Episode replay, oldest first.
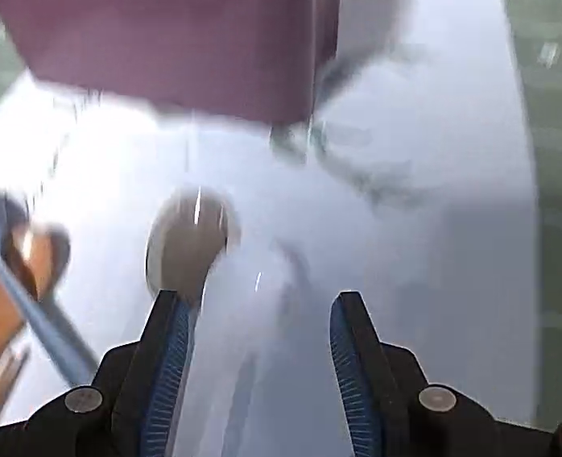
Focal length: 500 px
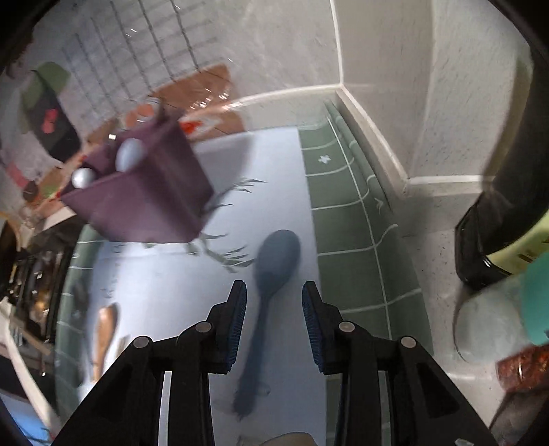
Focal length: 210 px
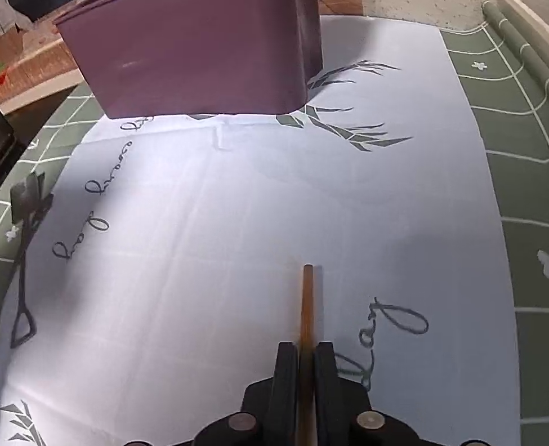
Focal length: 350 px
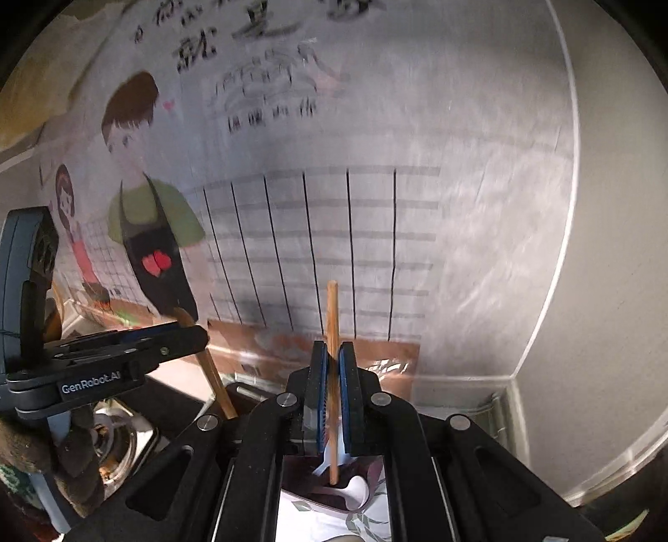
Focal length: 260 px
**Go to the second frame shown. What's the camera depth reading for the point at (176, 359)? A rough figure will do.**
It's 2 inches away.

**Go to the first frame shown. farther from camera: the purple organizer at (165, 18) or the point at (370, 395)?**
The purple organizer at (165, 18), I'd say.

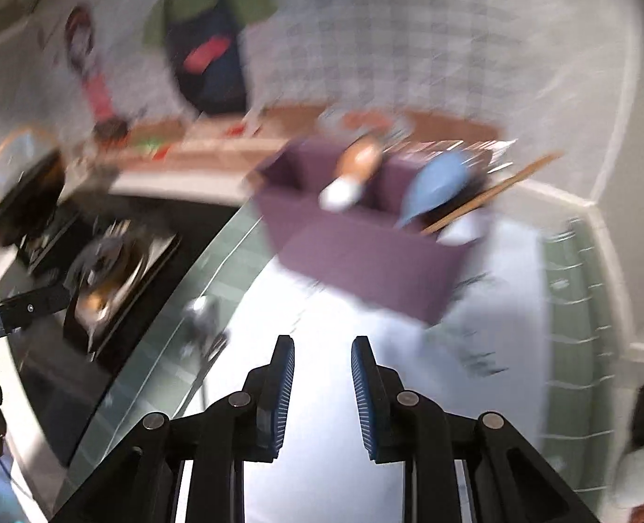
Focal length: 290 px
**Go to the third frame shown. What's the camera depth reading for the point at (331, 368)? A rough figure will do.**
Approximately 4 inches.

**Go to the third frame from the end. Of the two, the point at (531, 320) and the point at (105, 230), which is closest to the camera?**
Pretty sure it's the point at (531, 320).

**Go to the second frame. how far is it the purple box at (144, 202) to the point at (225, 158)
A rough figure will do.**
Around 6 inches, point to point.

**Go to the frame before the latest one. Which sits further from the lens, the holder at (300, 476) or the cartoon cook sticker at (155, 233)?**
the cartoon cook sticker

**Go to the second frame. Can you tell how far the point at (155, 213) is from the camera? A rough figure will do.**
Roughly 6 inches from the viewpoint.

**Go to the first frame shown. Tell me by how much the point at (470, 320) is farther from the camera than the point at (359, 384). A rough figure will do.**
by 4 inches

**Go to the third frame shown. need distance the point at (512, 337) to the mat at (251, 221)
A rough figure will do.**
My estimate is 5 inches.

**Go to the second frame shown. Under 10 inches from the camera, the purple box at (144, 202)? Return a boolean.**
True

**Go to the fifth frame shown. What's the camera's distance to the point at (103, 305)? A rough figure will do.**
11 inches, roughly.

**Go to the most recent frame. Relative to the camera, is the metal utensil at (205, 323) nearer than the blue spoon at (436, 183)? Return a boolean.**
False

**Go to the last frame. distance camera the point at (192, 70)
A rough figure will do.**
About 13 inches from the camera.

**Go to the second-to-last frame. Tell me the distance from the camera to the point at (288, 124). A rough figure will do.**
The point at (288, 124) sits about 8 inches away.

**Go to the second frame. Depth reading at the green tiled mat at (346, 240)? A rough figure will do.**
That's 7 inches.

